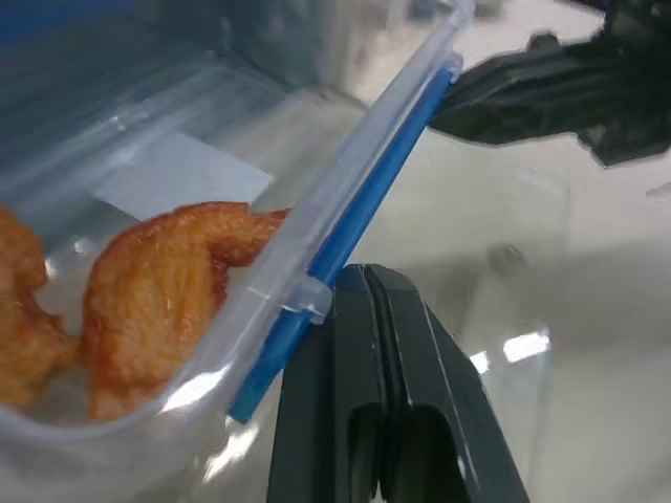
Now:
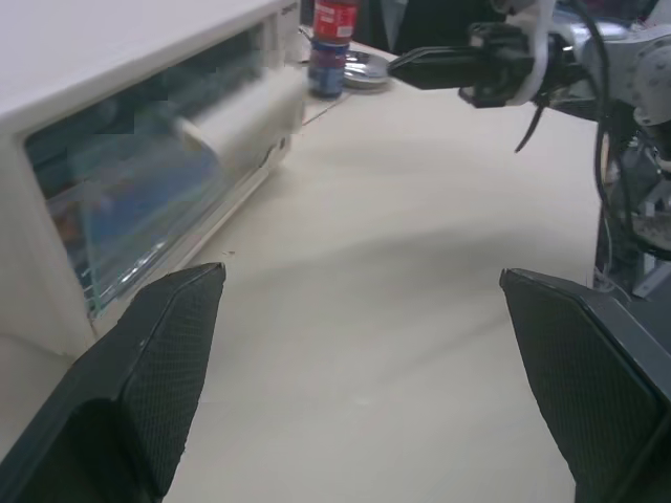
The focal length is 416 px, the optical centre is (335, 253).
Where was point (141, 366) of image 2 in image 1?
on the gripper
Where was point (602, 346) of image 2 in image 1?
on the gripper
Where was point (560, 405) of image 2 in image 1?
on the gripper
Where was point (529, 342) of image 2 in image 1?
on the gripper
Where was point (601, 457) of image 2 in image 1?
on the gripper
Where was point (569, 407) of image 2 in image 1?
on the gripper
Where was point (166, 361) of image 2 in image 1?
on the gripper
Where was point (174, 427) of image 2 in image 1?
on the gripper
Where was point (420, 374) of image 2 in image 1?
out of view
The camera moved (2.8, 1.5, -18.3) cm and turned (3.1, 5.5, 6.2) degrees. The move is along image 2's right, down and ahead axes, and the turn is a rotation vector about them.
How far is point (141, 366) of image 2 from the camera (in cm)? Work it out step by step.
Same point in image 1: it moves with the camera, so can't triangulate
Depth by eye ~ 6.0 cm
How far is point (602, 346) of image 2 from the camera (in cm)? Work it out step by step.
Same point in image 1: it moves with the camera, so can't triangulate
Depth by eye ~ 6.6 cm
